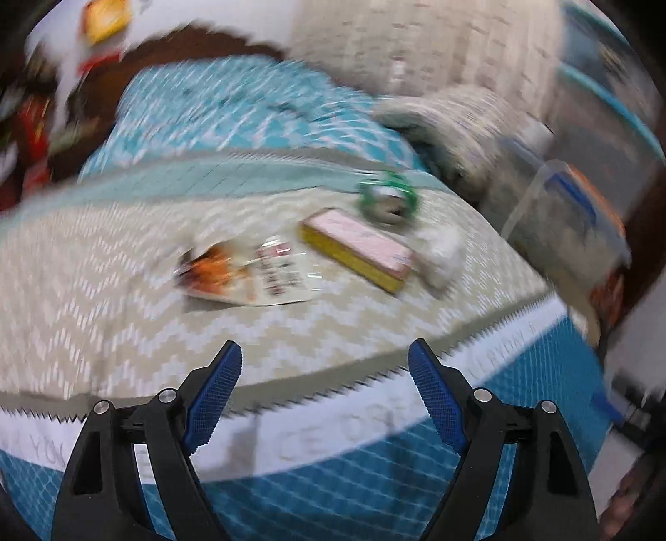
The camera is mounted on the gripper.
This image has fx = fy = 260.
[request] If x were measured leftward from the right edge, which of the crumpled white wad at [442, 256] and the image centre would have the higher x, the object or the centre?
[reply] The centre.
[request] Suppose someone mistakenly exchanged the positions of the crumpled white wad at [442, 256] and the snack wrapper at [240, 272]. Would the snack wrapper at [240, 272] end up on the right or left of the crumpled white wad at [442, 256] from this camera's view?
[reply] Right.
[request] If the snack wrapper at [240, 272] and the green bottle at [387, 200] exchange spots in this image, where does the green bottle at [387, 200] sit relative to the snack wrapper at [240, 272], right or left?
[reply] Left.
